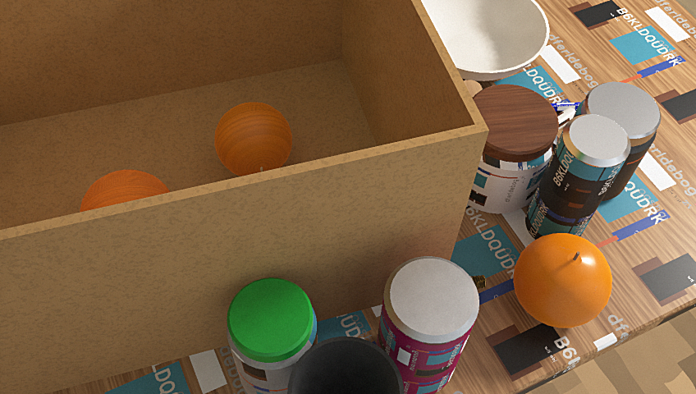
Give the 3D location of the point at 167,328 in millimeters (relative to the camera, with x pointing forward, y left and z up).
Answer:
(519, 137, -99)

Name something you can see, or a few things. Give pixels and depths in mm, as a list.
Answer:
- can (427, 321): 460 mm
- bowl (490, 34): 785 mm
- jar (269, 333): 466 mm

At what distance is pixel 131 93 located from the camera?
0.713 meters

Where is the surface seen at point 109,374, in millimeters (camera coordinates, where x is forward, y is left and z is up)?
(555, 193, -144)

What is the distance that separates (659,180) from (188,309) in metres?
0.471

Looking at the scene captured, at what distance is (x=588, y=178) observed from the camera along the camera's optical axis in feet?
1.772

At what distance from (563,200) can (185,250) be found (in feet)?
1.035

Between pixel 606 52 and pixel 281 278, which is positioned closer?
pixel 281 278

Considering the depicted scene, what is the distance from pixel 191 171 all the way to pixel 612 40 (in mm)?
498

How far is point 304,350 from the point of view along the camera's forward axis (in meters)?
0.479

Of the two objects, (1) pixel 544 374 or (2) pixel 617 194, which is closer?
(1) pixel 544 374

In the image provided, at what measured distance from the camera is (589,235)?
0.644 m

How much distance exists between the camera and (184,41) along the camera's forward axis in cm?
67.8

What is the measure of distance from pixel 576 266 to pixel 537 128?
125mm

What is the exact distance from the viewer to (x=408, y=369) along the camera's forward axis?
504 millimetres

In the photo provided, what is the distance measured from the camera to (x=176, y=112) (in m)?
0.713

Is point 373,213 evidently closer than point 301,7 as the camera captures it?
Yes

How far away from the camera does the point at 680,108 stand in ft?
2.412
